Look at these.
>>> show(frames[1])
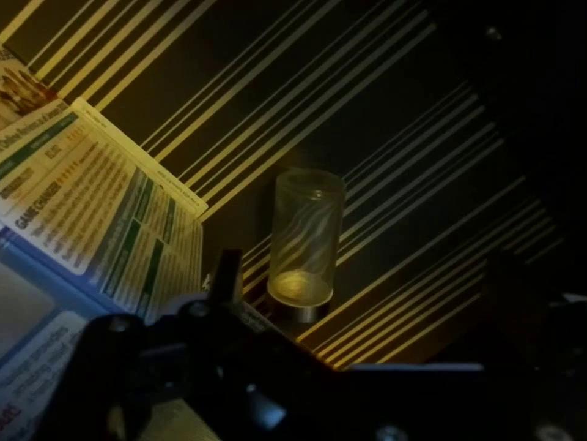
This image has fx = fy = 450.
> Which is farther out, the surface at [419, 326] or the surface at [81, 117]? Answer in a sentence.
It's the surface at [419, 326].
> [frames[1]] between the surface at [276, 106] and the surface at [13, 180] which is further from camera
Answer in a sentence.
That's the surface at [276, 106].
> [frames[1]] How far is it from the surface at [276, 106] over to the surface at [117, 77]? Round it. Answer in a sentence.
I get 0.09 metres.
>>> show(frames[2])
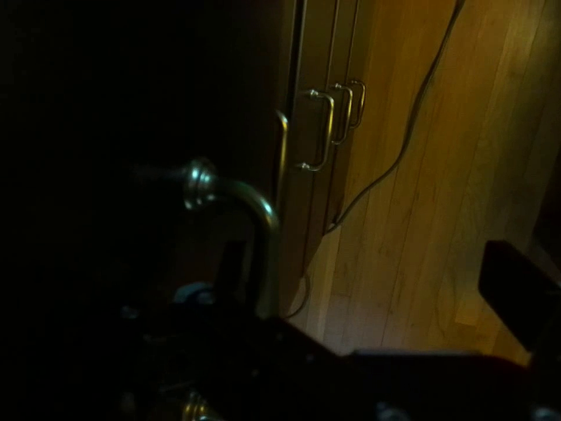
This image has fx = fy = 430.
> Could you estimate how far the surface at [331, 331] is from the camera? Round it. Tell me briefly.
1.45 metres, roughly.
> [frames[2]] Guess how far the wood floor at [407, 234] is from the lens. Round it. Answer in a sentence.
I'd estimate 1.26 metres.
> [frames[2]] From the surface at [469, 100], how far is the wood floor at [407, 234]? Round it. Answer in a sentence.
They're about 0.40 metres apart.
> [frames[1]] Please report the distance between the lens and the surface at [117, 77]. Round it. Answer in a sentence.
I'd say 0.25 metres.
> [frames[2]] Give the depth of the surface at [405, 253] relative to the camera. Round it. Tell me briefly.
Depth: 1.28 metres.
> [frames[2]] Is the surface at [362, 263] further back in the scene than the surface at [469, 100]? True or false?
true
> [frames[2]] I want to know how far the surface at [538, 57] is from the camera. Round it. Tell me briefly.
Somewhere near 1.03 metres.
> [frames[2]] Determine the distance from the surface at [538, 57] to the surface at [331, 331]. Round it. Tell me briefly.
Somewhere around 0.99 metres.
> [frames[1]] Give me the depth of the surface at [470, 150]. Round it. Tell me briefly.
Roughly 0.30 metres.
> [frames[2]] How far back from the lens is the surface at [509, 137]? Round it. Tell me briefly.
Roughly 1.10 metres.
